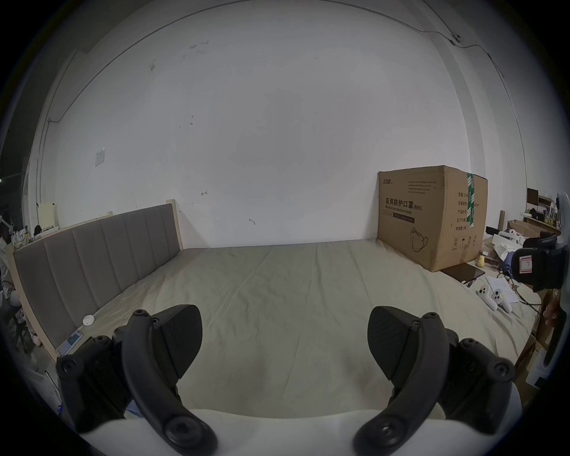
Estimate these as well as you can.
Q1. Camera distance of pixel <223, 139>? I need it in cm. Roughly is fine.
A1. About 99cm from the camera.

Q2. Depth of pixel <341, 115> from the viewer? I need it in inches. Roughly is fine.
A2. Roughly 37in.

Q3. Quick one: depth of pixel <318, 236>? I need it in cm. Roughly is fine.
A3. Pixel <318, 236> sits about 115cm away.

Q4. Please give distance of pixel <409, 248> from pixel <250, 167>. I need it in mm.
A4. My estimate is 1083mm.

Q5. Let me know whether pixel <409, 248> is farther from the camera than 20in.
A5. Yes

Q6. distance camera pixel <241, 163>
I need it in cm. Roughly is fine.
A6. 103cm, roughly.

